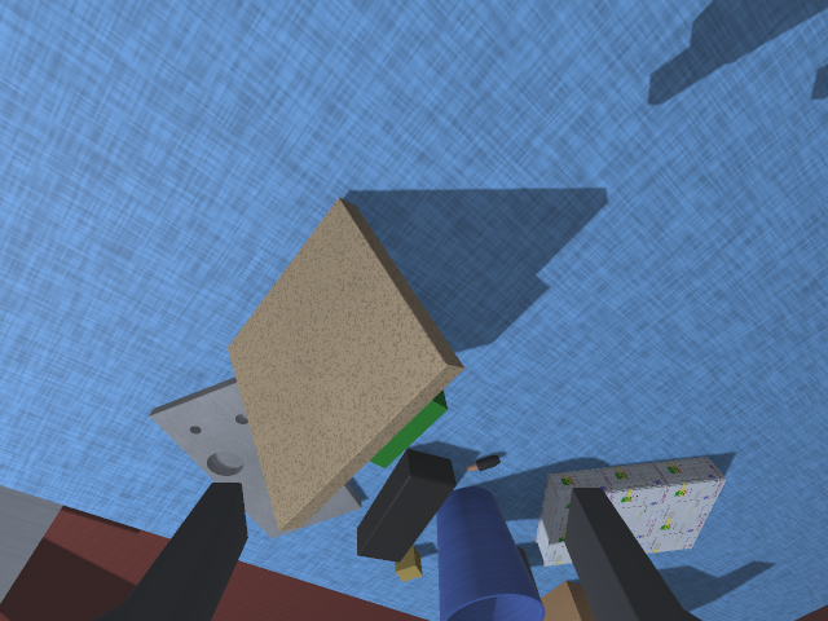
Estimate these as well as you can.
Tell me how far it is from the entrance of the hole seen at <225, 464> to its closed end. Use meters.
About 0.008 m
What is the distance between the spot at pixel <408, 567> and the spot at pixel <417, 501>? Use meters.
About 0.124 m
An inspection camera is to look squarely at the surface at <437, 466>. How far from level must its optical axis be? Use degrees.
About 0 degrees
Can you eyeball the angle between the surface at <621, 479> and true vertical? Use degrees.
About 0 degrees
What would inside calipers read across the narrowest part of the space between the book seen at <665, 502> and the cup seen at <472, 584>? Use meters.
About 0.049 m
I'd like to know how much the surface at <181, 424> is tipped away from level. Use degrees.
About 0 degrees
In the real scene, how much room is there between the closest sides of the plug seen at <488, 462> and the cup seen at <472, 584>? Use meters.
About 0.030 m
